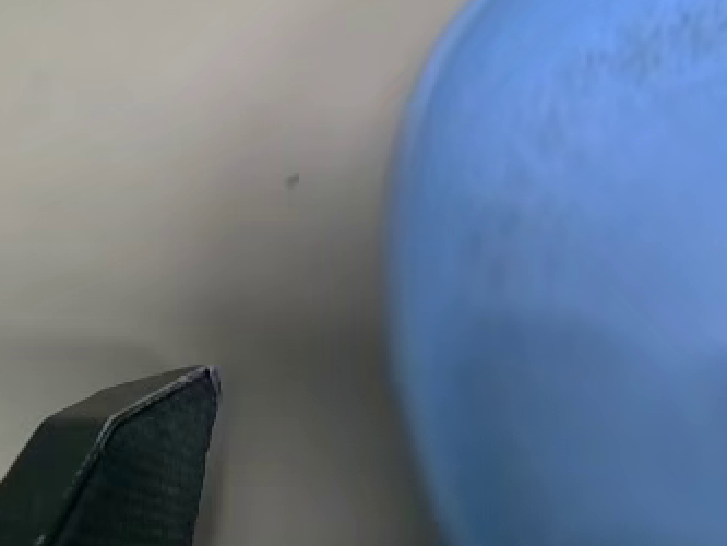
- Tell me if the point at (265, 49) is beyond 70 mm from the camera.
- yes
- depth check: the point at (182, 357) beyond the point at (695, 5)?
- no
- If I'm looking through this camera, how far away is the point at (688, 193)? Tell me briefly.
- Maybe 138 mm.
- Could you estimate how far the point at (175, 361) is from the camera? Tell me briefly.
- 116 mm from the camera.
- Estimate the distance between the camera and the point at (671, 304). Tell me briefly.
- 125 mm.
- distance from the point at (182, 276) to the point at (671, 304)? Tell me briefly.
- Approximately 71 mm.
